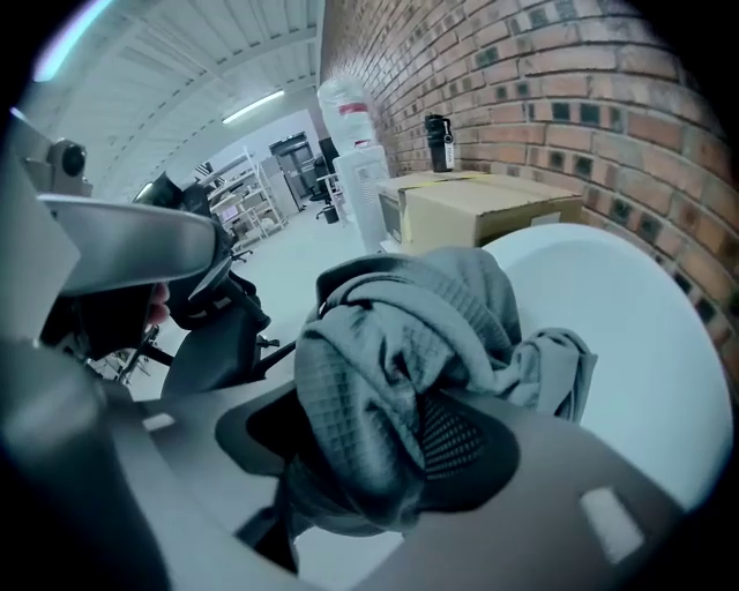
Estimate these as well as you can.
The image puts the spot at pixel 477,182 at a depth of 39.5 cm.
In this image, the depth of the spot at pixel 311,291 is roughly 142.9 cm.
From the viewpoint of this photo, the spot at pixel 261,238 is 299.3 cm away.
